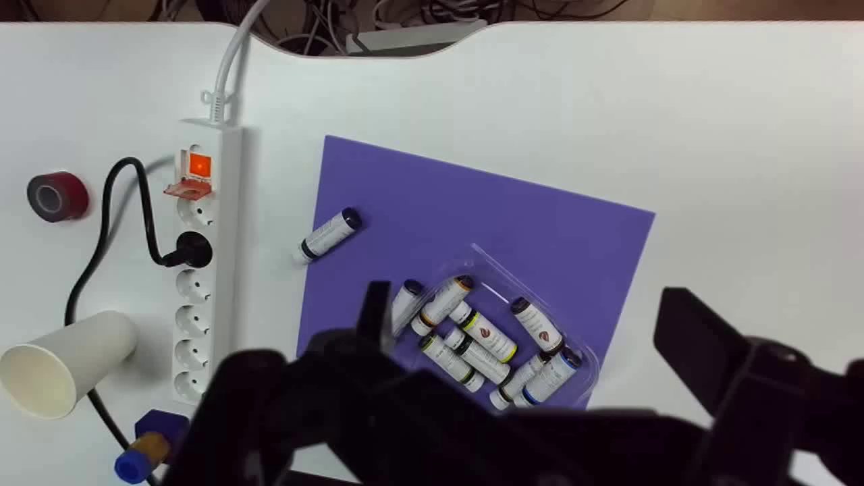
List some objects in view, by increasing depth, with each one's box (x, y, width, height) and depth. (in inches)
small white bottle: [522, 347, 60, 57]; 18.5 in
white power strip: [166, 119, 76, 286]; 18.7 in
purple sheet: [298, 136, 356, 226]; 19.1 in
small white bottle: [293, 207, 69, 58]; 19.1 in
small white bottle: [420, 275, 54, 52]; 19.2 in
small white bottle: [510, 297, 54, 57]; 19.3 in
black power plug: [162, 232, 51, 36]; 19.5 in
small white bottle: [450, 301, 68, 62]; 19.6 in
white paper cup: [0, 310, 137, 109]; 19.9 in
small white bottle: [444, 327, 66, 58]; 20.0 in
clear plastic tray: [390, 244, 209, 168]; 20.1 in
small white bottle: [419, 333, 66, 60]; 20.2 in
red tape roll: [27, 171, 62, 52]; 20.4 in
small white bottle: [489, 353, 60, 57]; 20.6 in
blue and brown cylinder: [114, 410, 75, 74]; 24.0 in

